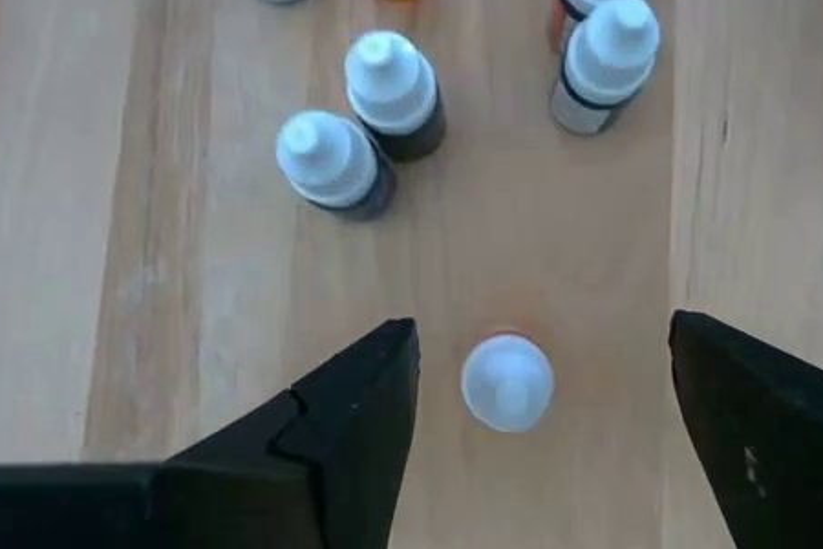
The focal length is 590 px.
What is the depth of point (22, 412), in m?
0.142
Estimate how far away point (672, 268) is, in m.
0.150
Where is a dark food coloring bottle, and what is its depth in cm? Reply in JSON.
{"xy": [394, 90], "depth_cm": 11.1}
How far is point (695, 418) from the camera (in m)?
0.096
